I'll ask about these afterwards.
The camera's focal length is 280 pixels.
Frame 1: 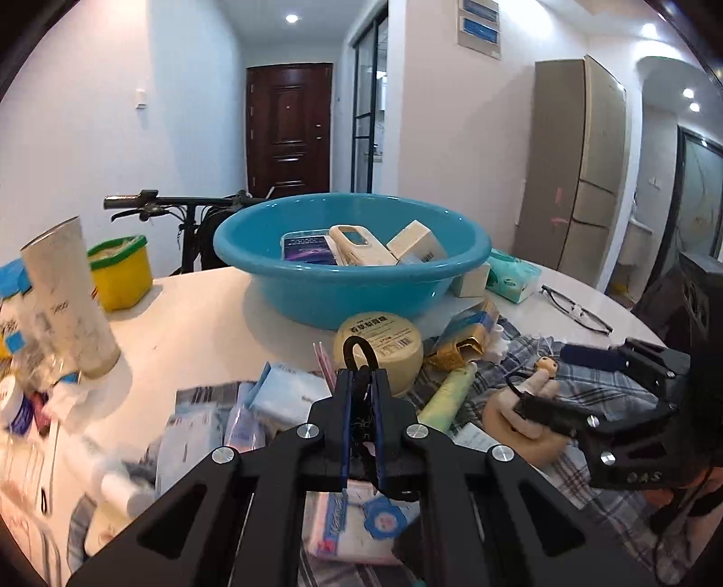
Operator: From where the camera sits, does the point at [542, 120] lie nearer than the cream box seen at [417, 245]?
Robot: no
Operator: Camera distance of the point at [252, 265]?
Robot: 21.6 cm
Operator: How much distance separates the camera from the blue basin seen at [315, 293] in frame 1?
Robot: 24.2 cm
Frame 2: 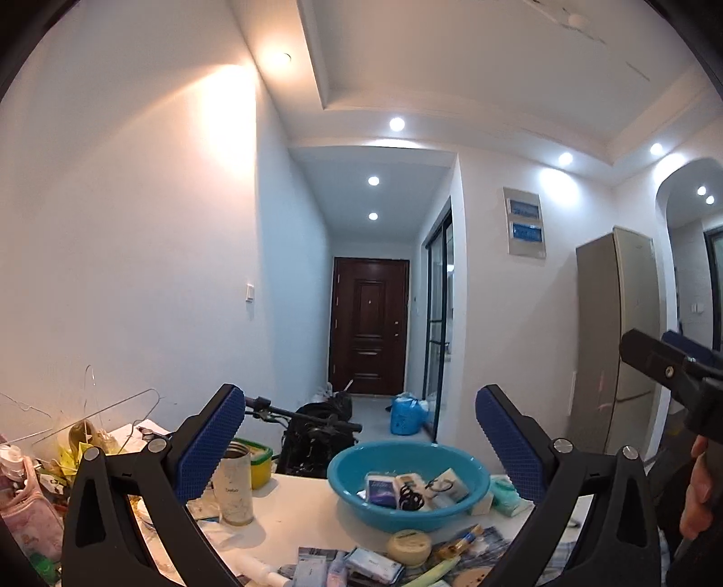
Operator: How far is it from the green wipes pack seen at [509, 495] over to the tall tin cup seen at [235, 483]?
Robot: 54.7 cm
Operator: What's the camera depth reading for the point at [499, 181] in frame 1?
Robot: 151.2 cm
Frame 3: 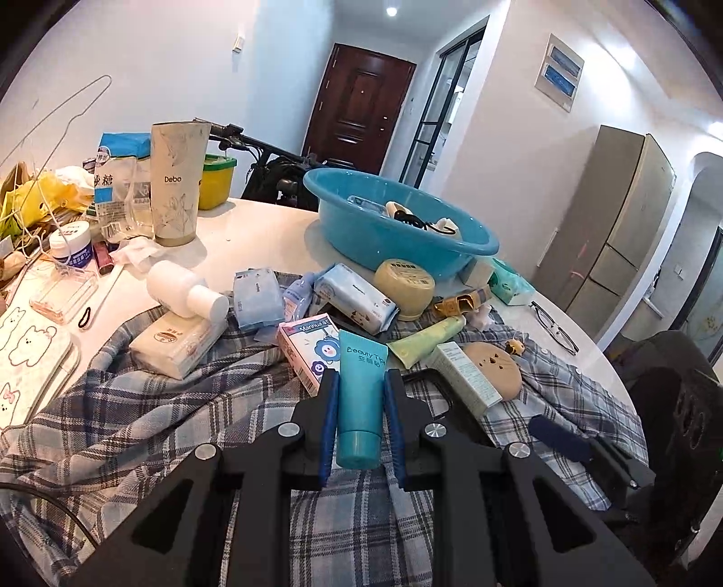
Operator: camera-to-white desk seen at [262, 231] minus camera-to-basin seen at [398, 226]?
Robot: 11.4 cm
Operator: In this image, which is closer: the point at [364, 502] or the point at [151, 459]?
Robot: the point at [151, 459]
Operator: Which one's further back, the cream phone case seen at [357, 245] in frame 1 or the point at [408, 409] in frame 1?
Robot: the cream phone case seen at [357, 245] in frame 1
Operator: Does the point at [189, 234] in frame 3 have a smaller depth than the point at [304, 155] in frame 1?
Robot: yes
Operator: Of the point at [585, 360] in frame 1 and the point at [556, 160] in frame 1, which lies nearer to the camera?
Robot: the point at [585, 360] in frame 1
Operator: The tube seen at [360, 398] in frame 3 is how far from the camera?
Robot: 11.2 cm
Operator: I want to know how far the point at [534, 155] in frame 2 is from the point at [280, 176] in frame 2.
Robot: 194.8 cm
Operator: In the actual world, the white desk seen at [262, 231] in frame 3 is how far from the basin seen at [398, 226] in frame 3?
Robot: 23.3 cm
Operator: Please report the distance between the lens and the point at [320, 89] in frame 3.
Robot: 304.1 cm
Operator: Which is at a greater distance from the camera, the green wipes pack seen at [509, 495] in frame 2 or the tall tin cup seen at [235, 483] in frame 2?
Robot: the green wipes pack
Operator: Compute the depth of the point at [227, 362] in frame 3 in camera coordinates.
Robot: 19.7 cm
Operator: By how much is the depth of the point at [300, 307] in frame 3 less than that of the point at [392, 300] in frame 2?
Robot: 408.6 cm
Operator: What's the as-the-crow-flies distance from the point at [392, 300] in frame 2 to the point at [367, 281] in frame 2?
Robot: 49.3 cm
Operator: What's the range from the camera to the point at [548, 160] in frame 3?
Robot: 131.2 cm
